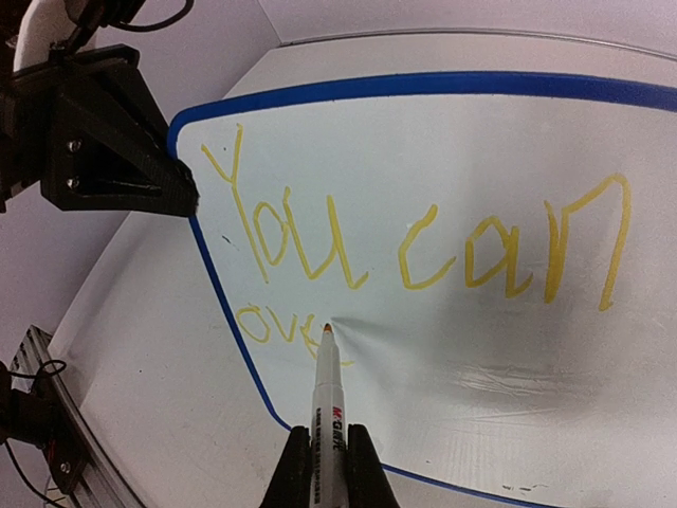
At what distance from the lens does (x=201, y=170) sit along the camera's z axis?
142mm

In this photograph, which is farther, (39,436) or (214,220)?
(39,436)

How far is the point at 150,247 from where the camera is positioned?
457 mm

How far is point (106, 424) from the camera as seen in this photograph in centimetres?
32.6

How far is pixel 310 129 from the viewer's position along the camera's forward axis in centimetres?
10.9

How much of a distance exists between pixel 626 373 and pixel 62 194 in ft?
0.813

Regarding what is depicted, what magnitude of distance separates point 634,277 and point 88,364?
52.5 cm

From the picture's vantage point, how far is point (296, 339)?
0.169m

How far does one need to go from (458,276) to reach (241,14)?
744mm

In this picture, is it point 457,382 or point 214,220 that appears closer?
point 457,382

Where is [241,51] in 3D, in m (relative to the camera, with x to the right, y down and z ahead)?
(-0.182, -0.415, 0.647)

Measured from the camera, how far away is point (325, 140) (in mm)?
108

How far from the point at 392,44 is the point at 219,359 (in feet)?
1.653

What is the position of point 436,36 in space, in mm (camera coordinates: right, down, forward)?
(160, -334, 472)

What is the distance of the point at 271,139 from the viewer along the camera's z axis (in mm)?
117

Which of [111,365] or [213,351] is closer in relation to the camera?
[213,351]

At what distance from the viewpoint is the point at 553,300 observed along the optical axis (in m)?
0.096

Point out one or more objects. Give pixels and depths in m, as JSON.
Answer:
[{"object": "whiteboard", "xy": [508, 381], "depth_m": 0.120}, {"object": "marker", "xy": [326, 394], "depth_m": 0.109}]
